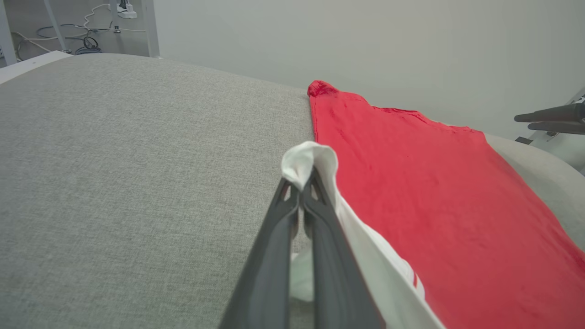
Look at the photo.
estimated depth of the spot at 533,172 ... 36.1 centimetres
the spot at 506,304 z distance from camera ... 17.2 centimetres
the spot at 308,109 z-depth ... 32.1 centimetres
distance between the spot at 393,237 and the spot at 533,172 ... 36.6 centimetres
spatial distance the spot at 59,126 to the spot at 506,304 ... 42.5 centimetres
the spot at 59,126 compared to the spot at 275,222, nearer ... The spot at 275,222
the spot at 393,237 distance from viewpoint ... 19.3 centimetres
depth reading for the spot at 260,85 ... 35.8 centimetres
